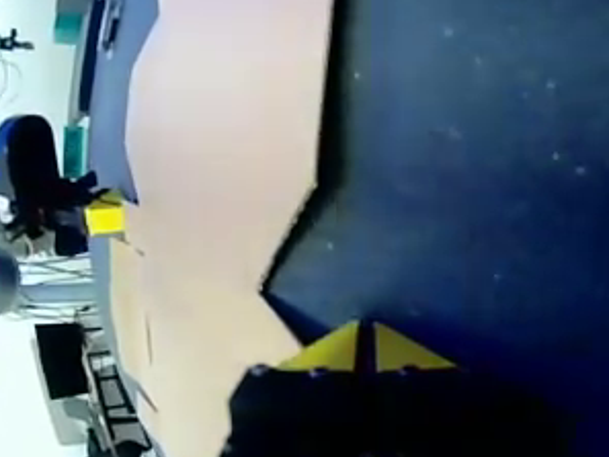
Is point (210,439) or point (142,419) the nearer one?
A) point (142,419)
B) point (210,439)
B
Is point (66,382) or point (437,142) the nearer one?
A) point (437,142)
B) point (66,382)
A
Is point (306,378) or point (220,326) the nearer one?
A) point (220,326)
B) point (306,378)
B
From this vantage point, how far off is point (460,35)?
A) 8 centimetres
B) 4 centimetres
A
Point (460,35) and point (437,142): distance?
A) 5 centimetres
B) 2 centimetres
B
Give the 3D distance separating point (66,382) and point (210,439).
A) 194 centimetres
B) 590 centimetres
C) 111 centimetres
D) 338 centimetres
A
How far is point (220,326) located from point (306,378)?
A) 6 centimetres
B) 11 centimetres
B
